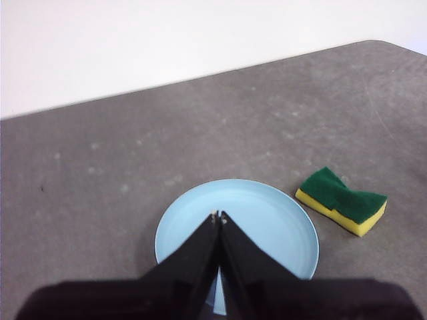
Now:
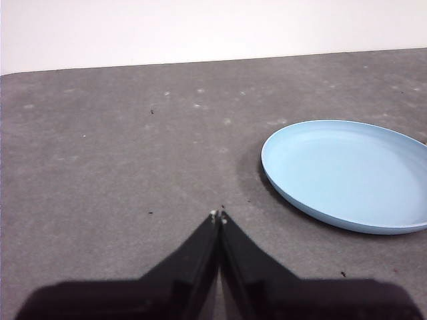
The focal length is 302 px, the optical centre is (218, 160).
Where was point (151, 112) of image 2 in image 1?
[41, 189]
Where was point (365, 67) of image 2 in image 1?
[253, 89]
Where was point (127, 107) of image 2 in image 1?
[13, 186]
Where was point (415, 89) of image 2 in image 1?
[294, 114]
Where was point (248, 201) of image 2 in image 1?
hidden
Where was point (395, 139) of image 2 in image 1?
[272, 193]
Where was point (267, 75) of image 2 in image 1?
[163, 111]
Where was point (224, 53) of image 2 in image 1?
[117, 87]
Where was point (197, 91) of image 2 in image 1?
[91, 147]
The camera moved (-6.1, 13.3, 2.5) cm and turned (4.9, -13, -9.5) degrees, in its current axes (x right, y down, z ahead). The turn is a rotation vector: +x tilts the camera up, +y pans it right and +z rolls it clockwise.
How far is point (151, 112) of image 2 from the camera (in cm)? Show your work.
Same point in image 1: (41, 189)
Lens distortion: small
Corrected for the turn = (41, 189) rotated by (-4.9, 13, 9.5) degrees = (118, 189)
Parallax in y = 189 - 112 = 77 px
Pixels from centre = 189 - 160 = 29 px
Depth = (focal length * move down - pixels from centre * move ahead) / parallax = (302 * 13.3 - 29 * 2.5) / 77 = (4016.6 - 72.5) / 77 = 3944.1 / 77 = 51.2 cm
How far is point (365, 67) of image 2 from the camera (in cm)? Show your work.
Same point in image 1: (253, 89)
Lens distortion: small
Corrected for the turn = (253, 89) rotated by (-4.9, 13, 9.5) degrees = (334, 125)
Parallax in y = 125 - 67 = 58 px
Pixels from centre = 125 - 160 = -35 px
Depth = (focal length * move down - pixels from centre * move ahead) / parallax = (302 * 13.3 - (-35) * 2.5) / 58 = (4016.6 - (-87.5)) / 58 = 4104.1 / 58 = 70.8 cm
